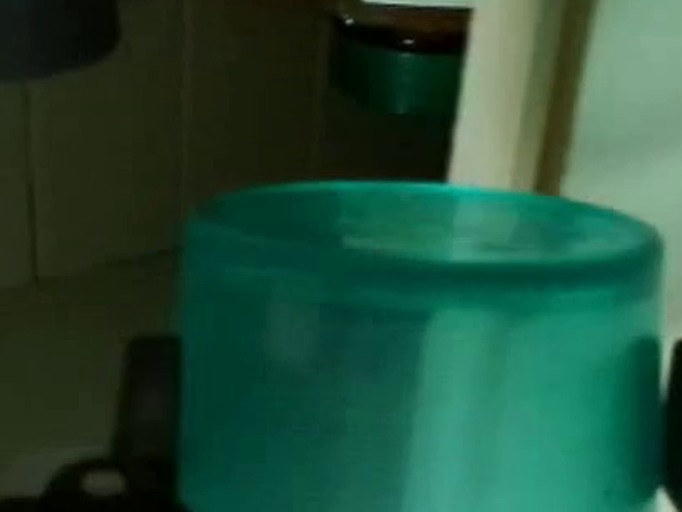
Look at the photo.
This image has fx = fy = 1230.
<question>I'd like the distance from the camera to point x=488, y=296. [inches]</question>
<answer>5.5 in.</answer>
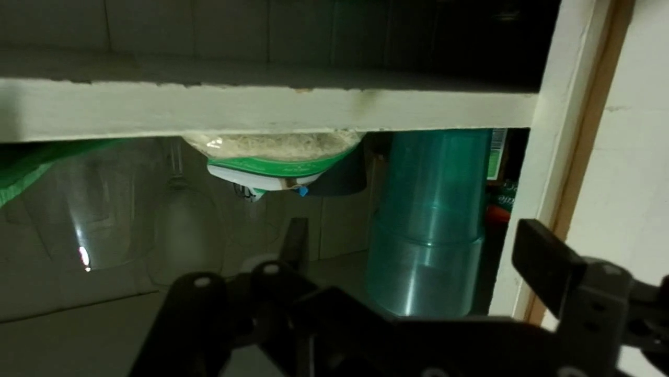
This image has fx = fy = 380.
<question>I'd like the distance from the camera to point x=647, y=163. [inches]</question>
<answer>8.0 in.</answer>
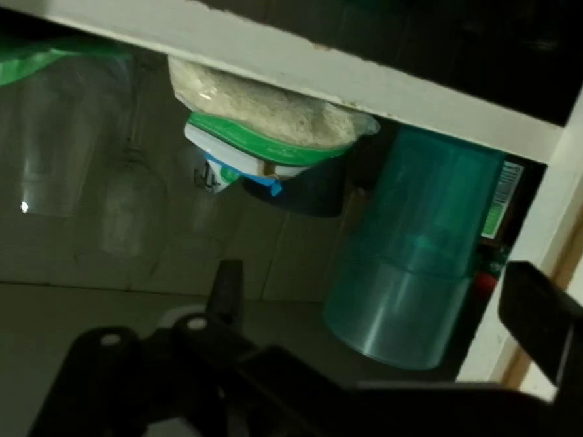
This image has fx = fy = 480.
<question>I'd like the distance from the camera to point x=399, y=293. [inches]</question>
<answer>11.3 in.</answer>
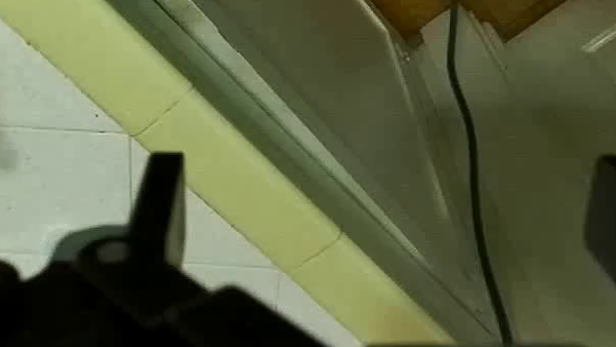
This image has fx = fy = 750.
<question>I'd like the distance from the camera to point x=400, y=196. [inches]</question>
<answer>29.6 in.</answer>
